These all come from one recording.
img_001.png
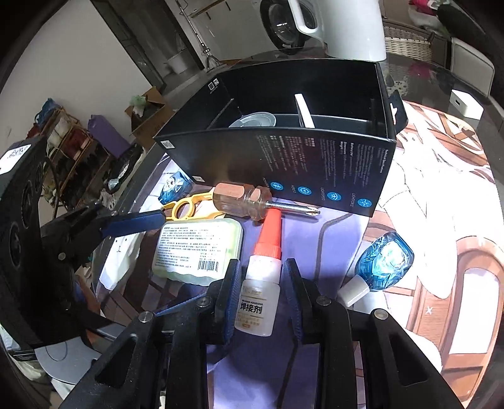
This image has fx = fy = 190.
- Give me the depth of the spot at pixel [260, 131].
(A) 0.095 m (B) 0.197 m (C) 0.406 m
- A
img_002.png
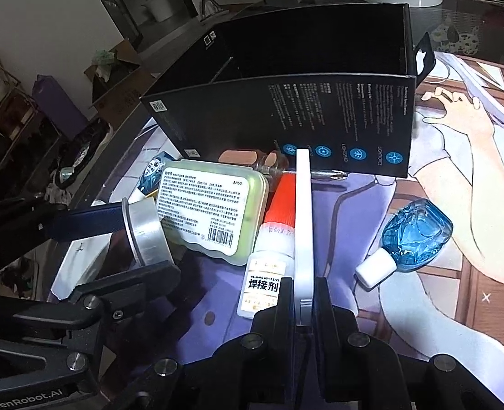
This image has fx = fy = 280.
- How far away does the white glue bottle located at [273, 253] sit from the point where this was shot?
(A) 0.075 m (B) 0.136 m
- B
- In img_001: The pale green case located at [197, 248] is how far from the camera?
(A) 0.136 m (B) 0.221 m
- A
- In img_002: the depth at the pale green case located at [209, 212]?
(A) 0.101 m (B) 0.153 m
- B
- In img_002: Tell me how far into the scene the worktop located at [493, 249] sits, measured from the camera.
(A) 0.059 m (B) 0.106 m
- B
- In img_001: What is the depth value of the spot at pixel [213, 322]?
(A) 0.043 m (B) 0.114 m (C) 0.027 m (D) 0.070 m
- D
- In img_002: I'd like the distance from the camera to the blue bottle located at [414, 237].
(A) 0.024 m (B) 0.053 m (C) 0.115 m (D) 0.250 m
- C
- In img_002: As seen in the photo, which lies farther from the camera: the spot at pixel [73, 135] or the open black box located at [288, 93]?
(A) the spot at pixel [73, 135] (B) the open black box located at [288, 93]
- A
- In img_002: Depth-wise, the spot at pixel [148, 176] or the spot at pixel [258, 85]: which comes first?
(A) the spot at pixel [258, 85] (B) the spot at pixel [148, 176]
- A
